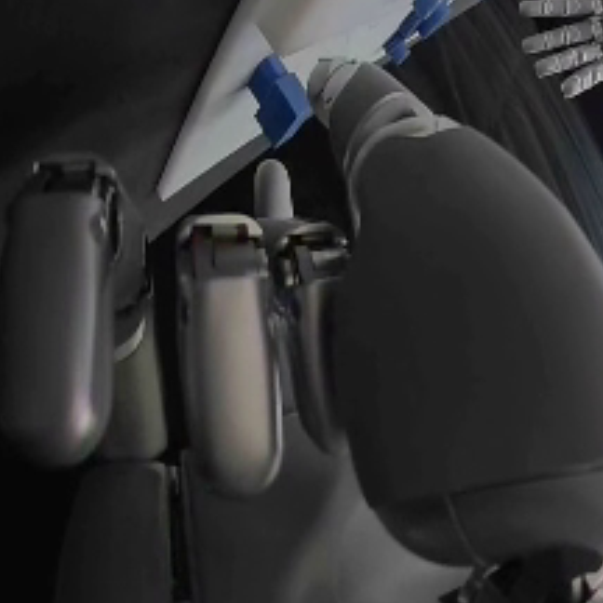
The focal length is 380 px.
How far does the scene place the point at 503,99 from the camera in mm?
1242

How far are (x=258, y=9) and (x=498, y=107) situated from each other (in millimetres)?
1414

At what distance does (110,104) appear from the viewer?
0.330 feet

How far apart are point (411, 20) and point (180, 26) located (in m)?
0.24

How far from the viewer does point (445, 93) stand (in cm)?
98.2

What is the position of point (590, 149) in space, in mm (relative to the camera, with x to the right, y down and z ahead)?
(1989, -754, 2003)

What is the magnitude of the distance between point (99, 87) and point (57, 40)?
2.5 centimetres

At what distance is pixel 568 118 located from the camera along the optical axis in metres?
1.82

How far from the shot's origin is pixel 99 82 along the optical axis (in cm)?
8.8

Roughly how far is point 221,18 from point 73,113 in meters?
0.05

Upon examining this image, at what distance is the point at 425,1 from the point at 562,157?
6.470 ft

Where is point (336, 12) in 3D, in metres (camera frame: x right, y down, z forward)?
(0.009, -0.074, 0.107)

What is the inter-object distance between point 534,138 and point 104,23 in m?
1.74

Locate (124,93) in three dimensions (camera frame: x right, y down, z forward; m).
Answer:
(-0.055, -0.046, 0.101)

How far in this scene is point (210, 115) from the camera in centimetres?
15.0

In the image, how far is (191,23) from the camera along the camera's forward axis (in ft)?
0.32

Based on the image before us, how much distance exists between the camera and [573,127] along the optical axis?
1859mm

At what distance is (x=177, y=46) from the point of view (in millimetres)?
101
